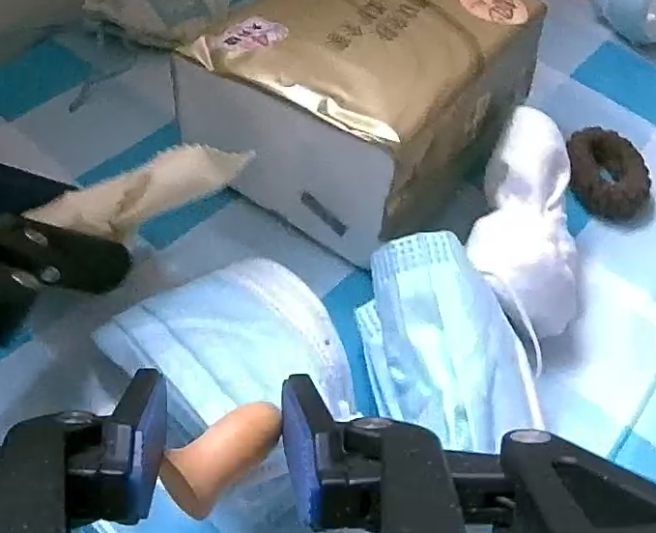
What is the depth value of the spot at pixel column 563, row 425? About 22.0 cm
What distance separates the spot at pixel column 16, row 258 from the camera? About 16.0 cm
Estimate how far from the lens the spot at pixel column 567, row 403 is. About 22.5 cm
